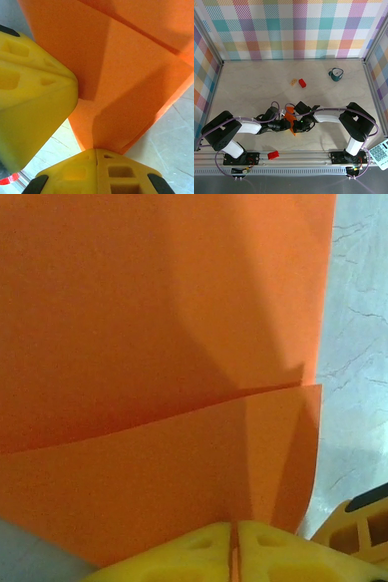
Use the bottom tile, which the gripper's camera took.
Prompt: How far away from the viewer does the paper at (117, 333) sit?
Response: 7.1 cm

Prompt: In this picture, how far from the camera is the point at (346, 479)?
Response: 14.0 cm

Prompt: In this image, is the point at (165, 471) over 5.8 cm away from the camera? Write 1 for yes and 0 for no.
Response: 1

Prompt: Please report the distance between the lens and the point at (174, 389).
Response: 8.0 cm

